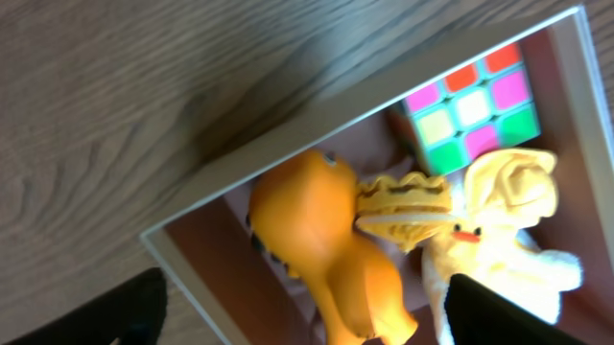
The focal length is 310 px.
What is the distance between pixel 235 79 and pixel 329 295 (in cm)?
14.5

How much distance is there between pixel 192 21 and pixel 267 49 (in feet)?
0.16

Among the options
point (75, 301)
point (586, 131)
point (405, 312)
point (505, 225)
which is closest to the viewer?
point (586, 131)

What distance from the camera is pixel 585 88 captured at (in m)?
0.12

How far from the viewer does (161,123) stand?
0.688ft

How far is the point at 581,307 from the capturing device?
0.644ft

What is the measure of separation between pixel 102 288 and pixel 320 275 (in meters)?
0.20

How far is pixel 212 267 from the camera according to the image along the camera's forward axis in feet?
0.55

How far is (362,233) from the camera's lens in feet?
0.65

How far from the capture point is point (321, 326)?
0.26 m

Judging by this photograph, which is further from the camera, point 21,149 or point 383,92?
point 21,149

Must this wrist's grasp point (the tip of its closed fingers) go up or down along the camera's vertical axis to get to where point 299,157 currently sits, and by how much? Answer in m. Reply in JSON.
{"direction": "up", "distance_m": 0.043}

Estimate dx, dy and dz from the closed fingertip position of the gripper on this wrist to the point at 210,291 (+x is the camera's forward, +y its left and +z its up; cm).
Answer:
(6.1, 4.8, -2.6)

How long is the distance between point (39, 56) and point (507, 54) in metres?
0.27

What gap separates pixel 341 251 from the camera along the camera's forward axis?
0.17m

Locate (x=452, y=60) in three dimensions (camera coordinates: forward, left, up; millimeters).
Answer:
(124, -58, 45)

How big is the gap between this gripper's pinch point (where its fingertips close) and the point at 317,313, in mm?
186

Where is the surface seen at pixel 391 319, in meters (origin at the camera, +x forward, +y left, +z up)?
(0.186, -0.050, -0.088)

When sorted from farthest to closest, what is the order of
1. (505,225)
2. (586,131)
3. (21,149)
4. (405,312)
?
(21,149), (405,312), (505,225), (586,131)

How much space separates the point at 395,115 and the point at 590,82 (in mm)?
86

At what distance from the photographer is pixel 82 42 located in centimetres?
19.3

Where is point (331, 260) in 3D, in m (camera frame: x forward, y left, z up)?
(0.174, -0.013, -0.048)

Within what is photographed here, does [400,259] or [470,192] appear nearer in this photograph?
[470,192]

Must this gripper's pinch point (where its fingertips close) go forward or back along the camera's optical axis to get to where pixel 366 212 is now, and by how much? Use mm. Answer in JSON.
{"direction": "forward", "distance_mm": 72}

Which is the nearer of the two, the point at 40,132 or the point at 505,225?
the point at 505,225

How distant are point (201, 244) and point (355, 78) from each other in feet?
0.45

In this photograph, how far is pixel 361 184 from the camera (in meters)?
0.17
